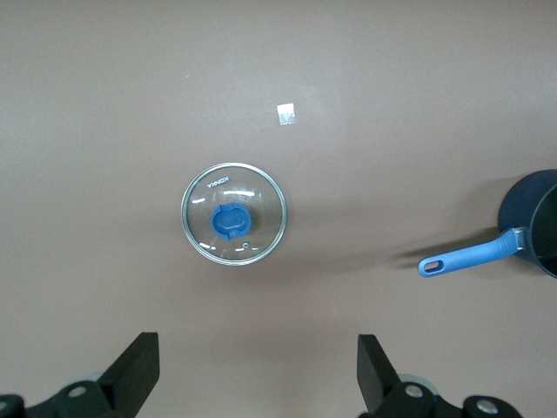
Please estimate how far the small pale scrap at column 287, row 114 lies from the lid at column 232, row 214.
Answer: Taking depth into account, the small pale scrap at column 287, row 114 and the lid at column 232, row 214 are 18cm apart.
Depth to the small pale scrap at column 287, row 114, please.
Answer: The camera is separated from the small pale scrap at column 287, row 114 by 53cm.
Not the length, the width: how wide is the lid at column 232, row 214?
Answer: In reality, the lid at column 232, row 214 is 17cm wide.
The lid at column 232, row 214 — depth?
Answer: The camera is separated from the lid at column 232, row 214 by 51cm.
